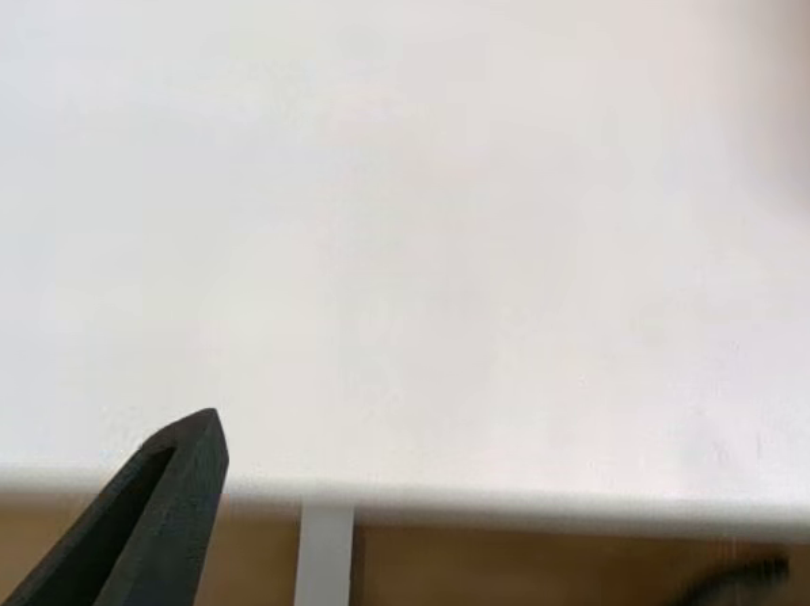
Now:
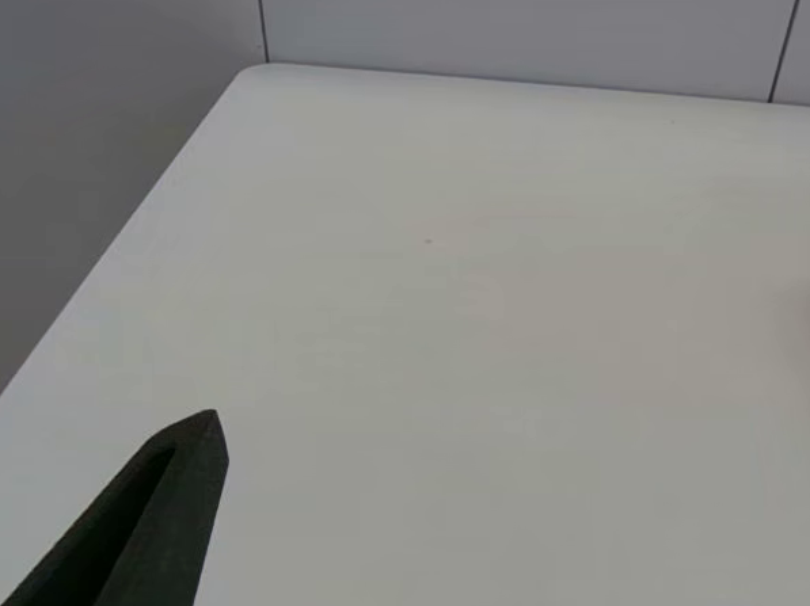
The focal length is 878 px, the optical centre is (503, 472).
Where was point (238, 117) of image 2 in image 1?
out of view
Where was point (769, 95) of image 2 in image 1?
out of view
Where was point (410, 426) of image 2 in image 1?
[328, 113]
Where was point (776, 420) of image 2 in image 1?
[699, 98]
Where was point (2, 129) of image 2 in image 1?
out of view
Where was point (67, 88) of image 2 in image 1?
out of view
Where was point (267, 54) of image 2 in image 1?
out of view
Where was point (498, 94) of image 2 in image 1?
out of view
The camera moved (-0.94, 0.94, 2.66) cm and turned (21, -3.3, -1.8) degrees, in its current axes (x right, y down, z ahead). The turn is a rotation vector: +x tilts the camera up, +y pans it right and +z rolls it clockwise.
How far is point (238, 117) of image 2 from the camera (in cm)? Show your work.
Same point in image 1: out of view, so can't triangulate
Depth ≈ 60.3 cm
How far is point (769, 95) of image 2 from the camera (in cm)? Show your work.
Same point in image 1: out of view, so can't triangulate
Depth ≈ 68.4 cm
